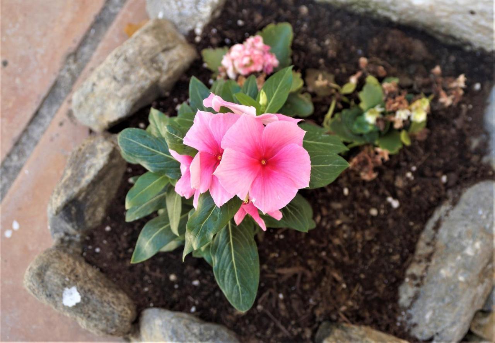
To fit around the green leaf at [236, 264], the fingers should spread 0.027 m.
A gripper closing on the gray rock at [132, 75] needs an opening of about 0.046 m.
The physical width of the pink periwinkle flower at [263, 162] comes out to 0.041 m.
